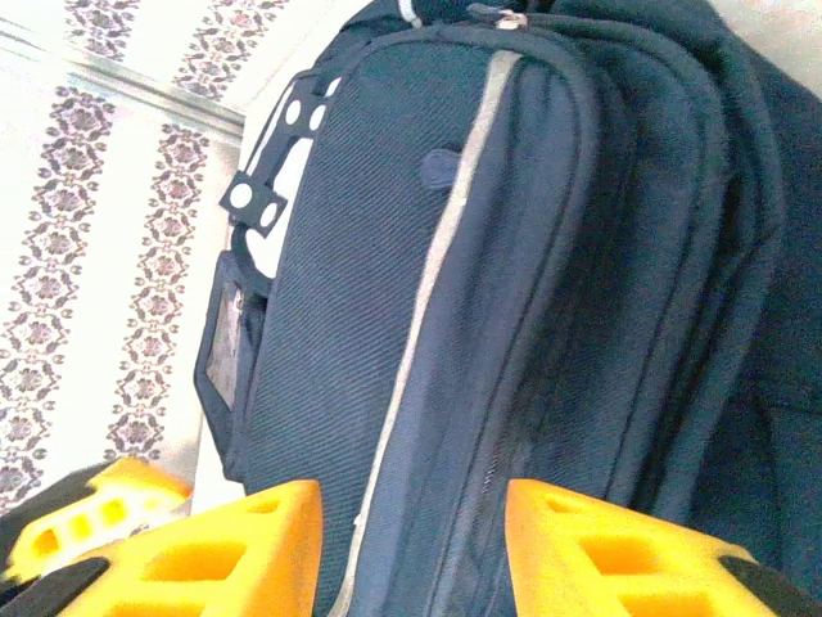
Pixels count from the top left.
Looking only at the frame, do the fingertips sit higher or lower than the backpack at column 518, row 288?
lower
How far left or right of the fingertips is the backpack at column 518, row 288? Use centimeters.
right 2.8 cm
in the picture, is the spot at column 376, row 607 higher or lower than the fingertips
lower
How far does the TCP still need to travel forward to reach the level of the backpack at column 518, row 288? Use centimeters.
approx. 5.4 cm
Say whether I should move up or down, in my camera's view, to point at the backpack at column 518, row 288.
up
